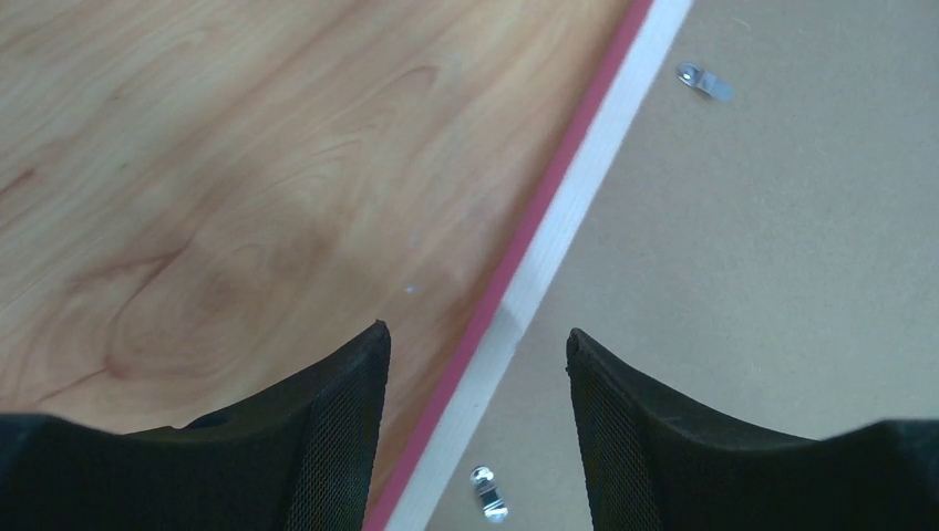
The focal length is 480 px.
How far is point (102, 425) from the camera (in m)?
0.158
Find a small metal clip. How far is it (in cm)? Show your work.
Location: (702, 80)
Endpoints: (678, 67), (731, 96)
Size in the image = √((731 − 678)² + (96 − 67)²) = 60 px
True size ≈ 2.5 cm
Depth = focal length × true size / size in the image = 480 × 2.5 / 60 = 20.0 cm
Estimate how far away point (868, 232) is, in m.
0.227
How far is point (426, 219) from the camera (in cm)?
17.9
